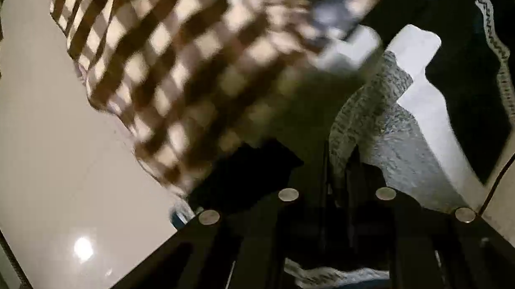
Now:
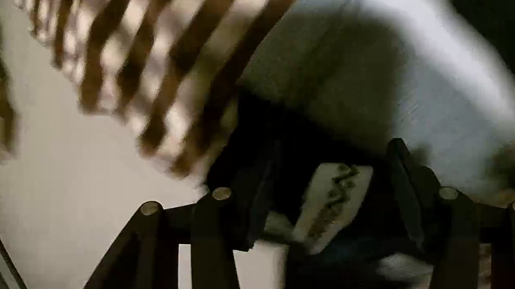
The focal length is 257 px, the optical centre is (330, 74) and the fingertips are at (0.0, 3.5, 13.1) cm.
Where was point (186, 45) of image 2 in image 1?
[200, 78]
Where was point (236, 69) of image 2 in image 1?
[239, 108]
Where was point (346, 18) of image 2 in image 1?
[335, 87]
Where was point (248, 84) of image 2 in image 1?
[246, 121]
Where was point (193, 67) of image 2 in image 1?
[202, 97]
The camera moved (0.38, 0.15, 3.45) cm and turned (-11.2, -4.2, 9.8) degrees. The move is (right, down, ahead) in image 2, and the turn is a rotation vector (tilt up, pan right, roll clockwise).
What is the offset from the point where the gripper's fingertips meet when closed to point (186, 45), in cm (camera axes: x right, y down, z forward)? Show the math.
Same point in image 1: (200, 78)
Lens distortion: too large to triangulate
Depth ≈ 12.2 cm
Right of the camera ≈ -7.8 cm
Down from the camera ≈ -1.6 cm
From the fingertips = (right, down, depth) - fingertips = (-7.8, -1.6, 12.2) - (0.0, 3.5, 13.1) = (-7.8, -5.1, -0.9) cm
Between the fingers? no
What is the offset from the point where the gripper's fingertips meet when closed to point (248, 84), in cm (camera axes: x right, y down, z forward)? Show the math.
Same point in image 1: (246, 121)
Lens distortion: too large to triangulate
Depth ≈ 13.7 cm
Right of the camera ≈ -4.6 cm
Down from the camera ≈ 0.5 cm
From the fingertips = (right, down, depth) - fingertips = (-4.6, 0.5, 13.7) - (0.0, 3.5, 13.1) = (-4.6, -3.0, 0.6) cm
Between the fingers? no
